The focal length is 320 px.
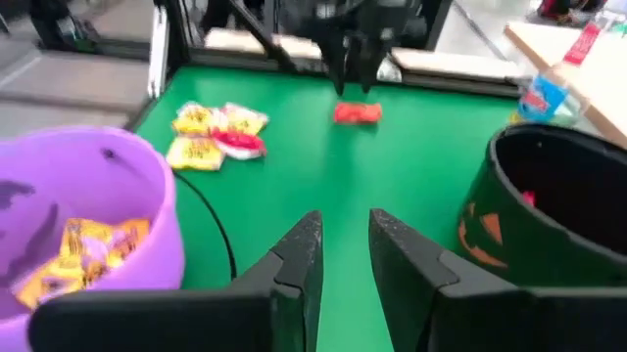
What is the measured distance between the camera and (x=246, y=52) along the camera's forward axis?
655mm

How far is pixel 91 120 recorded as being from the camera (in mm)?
1679

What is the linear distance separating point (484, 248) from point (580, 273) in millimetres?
76

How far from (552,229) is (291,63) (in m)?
0.509

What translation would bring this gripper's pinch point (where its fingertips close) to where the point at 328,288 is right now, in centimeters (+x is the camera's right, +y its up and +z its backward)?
(0.7, -10.1, -22.4)

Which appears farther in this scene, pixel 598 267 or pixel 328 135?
pixel 328 135

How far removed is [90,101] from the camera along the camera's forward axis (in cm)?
177.7

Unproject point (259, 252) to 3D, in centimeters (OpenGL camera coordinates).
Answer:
(-5.9, -8.7, -35.6)

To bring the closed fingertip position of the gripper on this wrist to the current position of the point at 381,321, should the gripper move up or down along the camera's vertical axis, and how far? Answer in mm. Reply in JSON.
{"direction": "down", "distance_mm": 127}

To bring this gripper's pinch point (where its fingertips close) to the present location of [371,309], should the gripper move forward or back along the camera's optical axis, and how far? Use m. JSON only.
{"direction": "forward", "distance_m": 0.213}

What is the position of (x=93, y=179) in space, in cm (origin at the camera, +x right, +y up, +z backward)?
(-21.4, -0.5, -30.9)

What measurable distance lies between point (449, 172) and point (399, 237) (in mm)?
434

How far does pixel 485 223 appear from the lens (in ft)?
1.002

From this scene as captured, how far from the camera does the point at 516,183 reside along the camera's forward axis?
1.263 feet

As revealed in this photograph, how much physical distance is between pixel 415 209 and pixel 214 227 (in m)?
0.256

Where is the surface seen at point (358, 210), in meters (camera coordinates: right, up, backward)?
(0.059, -0.047, -0.411)

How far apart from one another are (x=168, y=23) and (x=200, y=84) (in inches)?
4.64

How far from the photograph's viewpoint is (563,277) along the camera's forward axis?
0.264 meters

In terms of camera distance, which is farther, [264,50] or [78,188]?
[264,50]

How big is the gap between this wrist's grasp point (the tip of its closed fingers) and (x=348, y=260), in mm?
264

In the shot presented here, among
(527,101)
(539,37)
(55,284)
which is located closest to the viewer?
(55,284)

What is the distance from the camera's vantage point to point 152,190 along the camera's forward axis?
12.08 inches

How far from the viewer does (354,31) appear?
38.7cm

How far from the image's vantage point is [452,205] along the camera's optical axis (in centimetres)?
43.1

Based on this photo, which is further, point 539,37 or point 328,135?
point 539,37

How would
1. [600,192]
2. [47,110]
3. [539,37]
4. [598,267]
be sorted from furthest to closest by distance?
[47,110]
[539,37]
[600,192]
[598,267]

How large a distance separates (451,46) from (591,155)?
272.3 cm
